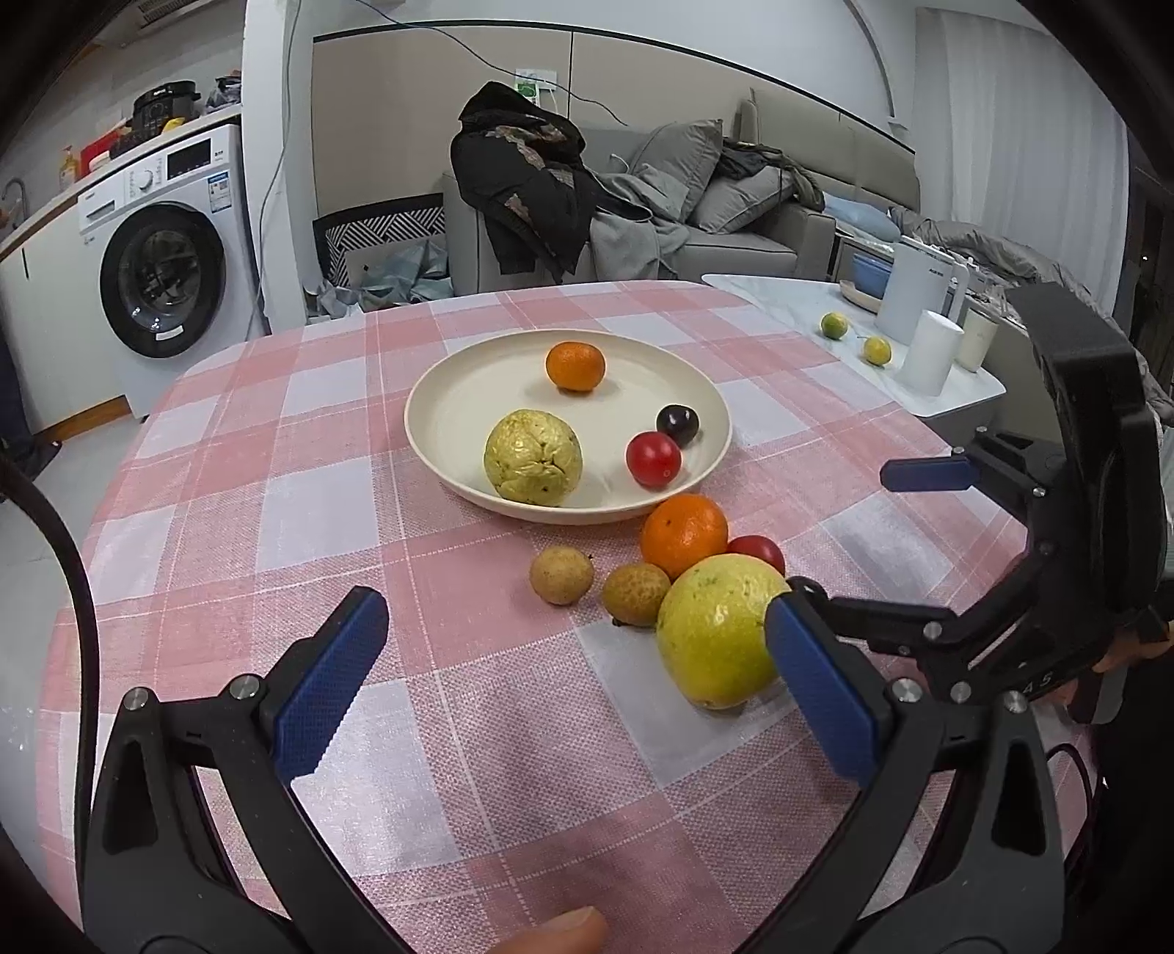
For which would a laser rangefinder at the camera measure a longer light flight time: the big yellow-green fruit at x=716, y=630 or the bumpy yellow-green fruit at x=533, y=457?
the bumpy yellow-green fruit

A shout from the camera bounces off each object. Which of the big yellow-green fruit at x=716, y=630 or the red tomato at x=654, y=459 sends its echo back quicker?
the big yellow-green fruit

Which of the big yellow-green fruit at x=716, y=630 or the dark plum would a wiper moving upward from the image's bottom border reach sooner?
the big yellow-green fruit

